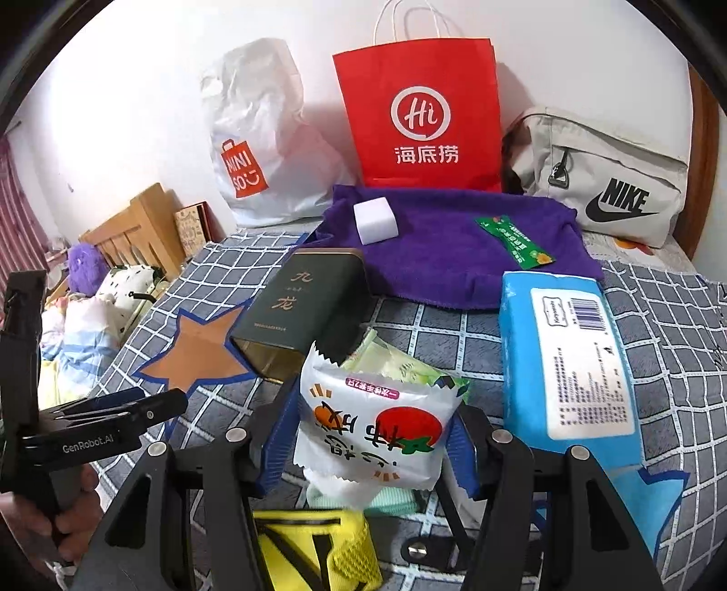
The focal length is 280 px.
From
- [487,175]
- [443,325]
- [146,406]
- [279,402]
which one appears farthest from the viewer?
[487,175]

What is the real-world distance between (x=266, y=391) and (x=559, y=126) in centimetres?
49.1

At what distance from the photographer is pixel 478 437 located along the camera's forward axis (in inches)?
2.94

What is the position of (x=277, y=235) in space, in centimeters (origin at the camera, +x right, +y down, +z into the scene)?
(-15.0, -12.1, 43.1)

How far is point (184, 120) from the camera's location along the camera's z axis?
507 mm

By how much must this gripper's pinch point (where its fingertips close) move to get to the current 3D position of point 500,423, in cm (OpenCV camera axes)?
(9.3, 4.6, 4.5)

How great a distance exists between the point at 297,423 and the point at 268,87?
0.418m

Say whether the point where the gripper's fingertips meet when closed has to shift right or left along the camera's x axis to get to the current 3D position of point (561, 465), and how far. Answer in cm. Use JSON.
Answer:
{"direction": "right", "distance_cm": 5.6}

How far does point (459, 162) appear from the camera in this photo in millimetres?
353

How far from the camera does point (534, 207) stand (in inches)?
13.06

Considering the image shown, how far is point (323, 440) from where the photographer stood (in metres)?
0.104

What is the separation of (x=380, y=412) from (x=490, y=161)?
0.388 m

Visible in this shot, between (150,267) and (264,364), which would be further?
(150,267)

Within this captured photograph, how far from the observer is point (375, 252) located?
0.343 meters

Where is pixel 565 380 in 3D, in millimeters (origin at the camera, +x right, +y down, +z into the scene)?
(113, 41, 129)

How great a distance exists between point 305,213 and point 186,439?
0.371 metres

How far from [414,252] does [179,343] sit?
0.316m

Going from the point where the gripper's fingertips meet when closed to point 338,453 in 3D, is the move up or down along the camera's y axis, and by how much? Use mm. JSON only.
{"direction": "down", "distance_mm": 22}

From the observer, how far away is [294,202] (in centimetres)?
41.7

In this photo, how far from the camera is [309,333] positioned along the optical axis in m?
0.188

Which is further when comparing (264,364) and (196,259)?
(196,259)

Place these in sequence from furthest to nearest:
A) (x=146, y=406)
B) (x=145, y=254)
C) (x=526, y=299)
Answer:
(x=145, y=254) → (x=526, y=299) → (x=146, y=406)

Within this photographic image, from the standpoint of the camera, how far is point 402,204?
16.23 inches

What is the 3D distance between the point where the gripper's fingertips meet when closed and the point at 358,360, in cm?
2.9

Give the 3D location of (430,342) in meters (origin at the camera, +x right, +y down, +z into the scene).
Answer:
(0.053, 0.029, 0.238)
